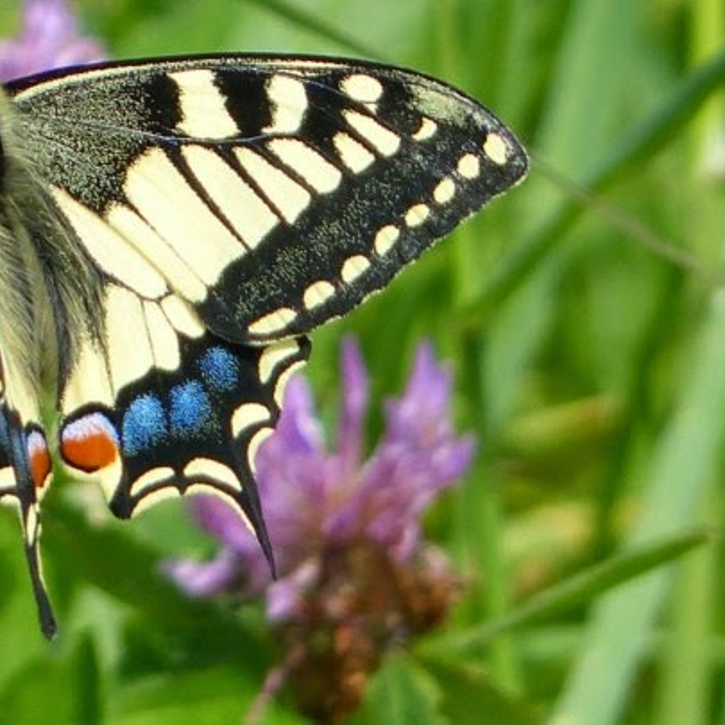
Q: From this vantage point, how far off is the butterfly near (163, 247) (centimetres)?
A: approx. 23.9 cm
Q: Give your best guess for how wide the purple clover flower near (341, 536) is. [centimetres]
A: approx. 2.1 cm
